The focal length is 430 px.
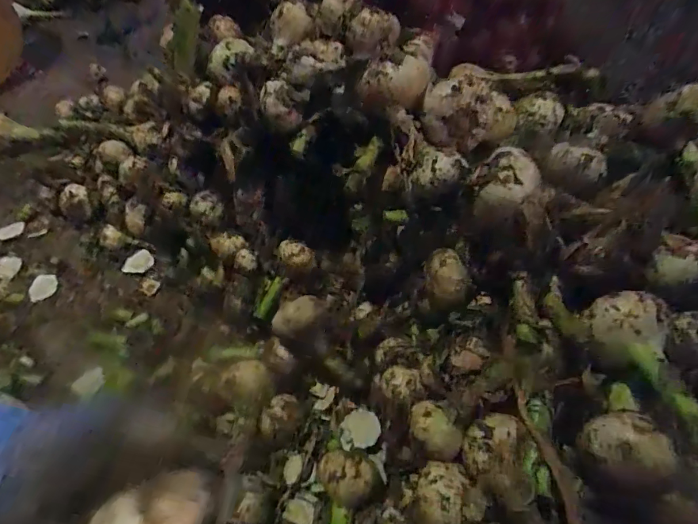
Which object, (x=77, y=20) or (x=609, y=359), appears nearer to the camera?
(x=609, y=359)

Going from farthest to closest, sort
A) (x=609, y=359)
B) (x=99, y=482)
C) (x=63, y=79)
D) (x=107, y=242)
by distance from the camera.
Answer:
(x=63, y=79), (x=107, y=242), (x=609, y=359), (x=99, y=482)

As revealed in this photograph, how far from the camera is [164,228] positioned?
2.107 feet

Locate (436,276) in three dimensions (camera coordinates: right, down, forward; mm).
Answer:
(75, 12, 370)

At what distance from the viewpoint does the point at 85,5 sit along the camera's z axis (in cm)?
127.5

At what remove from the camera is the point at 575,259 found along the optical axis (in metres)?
0.34

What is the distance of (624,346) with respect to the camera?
295mm

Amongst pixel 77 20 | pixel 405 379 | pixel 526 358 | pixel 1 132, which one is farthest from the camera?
pixel 77 20

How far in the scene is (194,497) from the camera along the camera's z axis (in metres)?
0.21

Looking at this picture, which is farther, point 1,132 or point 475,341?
point 1,132

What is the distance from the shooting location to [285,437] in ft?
1.51

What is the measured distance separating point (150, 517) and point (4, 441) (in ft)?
0.33

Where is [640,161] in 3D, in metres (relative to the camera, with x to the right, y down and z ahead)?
(0.238, -0.082, 0.354)

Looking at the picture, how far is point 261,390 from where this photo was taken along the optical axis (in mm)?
446

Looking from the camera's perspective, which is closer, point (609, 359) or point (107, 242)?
point (609, 359)

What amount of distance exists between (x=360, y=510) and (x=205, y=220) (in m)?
0.36

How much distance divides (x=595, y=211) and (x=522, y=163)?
7.2 cm

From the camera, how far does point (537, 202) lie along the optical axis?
0.32 m

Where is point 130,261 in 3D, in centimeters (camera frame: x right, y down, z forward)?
(-31.5, 0.0, 62.6)

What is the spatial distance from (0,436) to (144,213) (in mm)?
458

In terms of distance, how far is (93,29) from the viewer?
125.4 cm

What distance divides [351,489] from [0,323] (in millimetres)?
499

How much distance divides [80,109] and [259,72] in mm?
617
